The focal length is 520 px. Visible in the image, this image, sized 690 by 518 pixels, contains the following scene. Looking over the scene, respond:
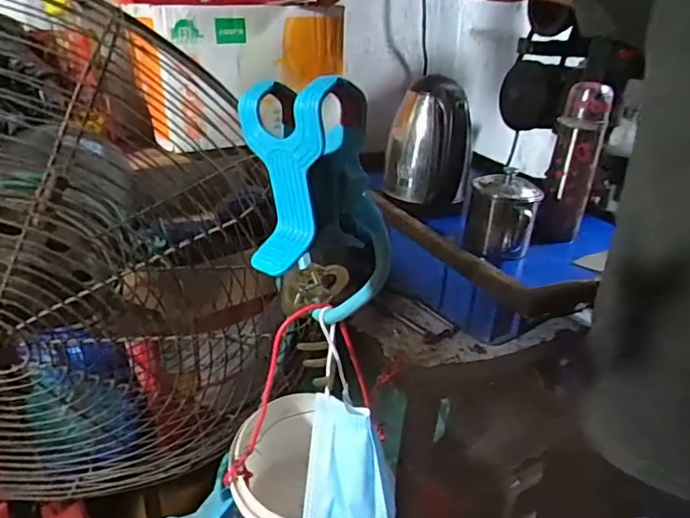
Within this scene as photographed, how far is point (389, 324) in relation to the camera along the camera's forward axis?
0.868 m

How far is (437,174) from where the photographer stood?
0.844 m

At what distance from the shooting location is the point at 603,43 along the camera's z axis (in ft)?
3.049

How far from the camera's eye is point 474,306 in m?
0.850

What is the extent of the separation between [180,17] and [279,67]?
0.154 metres

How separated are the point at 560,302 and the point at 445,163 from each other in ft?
1.171

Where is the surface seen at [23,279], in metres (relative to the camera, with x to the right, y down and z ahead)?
(-0.283, 0.018, 0.457)

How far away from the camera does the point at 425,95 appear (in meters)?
0.859

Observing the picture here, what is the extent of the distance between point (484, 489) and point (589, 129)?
3.419 feet

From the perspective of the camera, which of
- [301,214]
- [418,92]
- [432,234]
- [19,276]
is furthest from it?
[418,92]

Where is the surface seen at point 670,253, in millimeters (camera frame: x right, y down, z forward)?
(282, -4, 450)

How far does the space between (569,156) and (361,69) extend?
0.564 meters

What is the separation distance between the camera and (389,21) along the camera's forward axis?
1.202 m

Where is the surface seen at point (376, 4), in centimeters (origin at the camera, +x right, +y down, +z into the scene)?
(6.9, -54.9, 112.2)

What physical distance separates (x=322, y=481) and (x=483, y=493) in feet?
4.095

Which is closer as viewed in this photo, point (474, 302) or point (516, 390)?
point (474, 302)

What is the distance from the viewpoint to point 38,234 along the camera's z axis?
456 millimetres

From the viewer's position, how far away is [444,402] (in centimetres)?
122.1

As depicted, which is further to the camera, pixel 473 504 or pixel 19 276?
pixel 473 504

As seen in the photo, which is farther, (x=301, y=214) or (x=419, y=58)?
(x=419, y=58)

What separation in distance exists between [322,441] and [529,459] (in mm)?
1155

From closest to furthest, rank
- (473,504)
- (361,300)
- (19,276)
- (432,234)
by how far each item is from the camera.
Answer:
(361,300)
(19,276)
(432,234)
(473,504)

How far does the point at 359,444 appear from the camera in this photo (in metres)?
0.322
